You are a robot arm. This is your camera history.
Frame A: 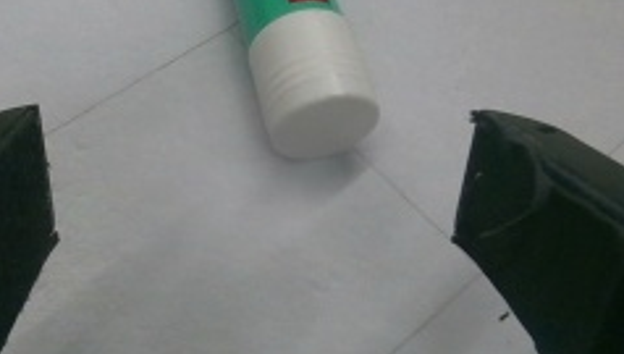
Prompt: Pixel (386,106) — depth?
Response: 15 cm

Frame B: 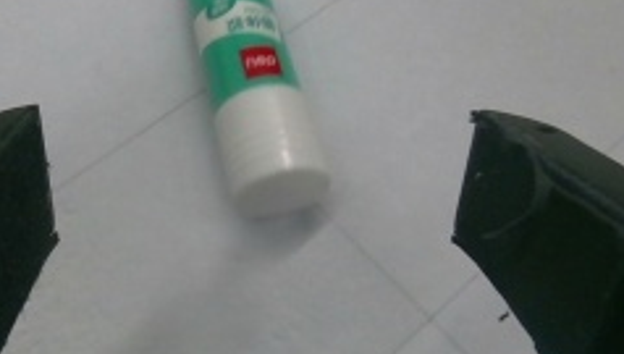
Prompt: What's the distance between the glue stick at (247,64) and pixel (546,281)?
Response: 9 cm

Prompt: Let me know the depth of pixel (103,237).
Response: 15 cm

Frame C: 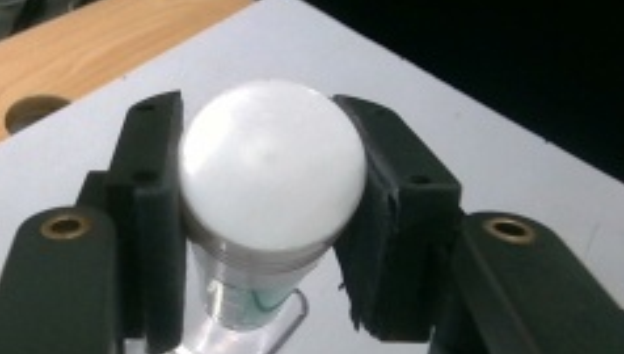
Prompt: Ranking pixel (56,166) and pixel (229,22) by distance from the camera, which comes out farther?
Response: pixel (229,22)

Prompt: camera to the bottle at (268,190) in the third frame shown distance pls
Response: 9 cm

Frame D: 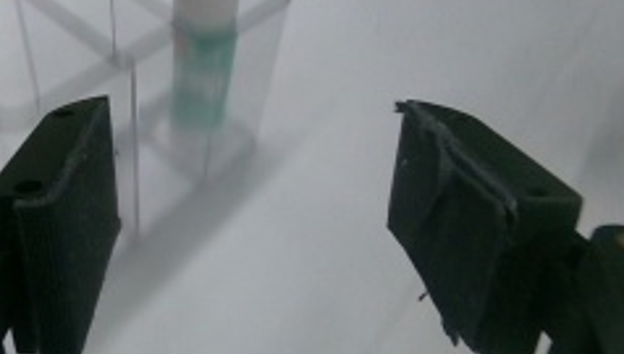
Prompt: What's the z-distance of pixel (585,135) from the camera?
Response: 34 cm

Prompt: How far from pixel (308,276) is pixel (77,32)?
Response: 13 cm

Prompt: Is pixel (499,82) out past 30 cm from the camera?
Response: yes

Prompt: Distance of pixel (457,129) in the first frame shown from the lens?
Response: 15 cm

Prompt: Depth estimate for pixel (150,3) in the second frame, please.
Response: 19 cm

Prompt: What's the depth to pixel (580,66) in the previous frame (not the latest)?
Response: 73 cm

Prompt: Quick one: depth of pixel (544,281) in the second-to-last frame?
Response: 7 cm

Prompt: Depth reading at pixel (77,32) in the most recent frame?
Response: 20 cm

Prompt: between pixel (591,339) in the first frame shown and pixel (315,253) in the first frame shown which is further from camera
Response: pixel (315,253) in the first frame shown

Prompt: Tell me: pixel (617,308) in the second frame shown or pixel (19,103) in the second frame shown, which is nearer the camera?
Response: pixel (617,308) in the second frame shown

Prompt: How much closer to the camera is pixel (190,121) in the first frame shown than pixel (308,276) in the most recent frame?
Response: 10 cm

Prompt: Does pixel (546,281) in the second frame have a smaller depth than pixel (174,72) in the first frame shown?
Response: yes

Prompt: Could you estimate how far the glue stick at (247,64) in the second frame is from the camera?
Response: 15 cm

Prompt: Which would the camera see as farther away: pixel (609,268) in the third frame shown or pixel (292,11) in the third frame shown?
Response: pixel (292,11) in the third frame shown

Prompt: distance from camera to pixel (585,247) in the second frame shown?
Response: 8 cm

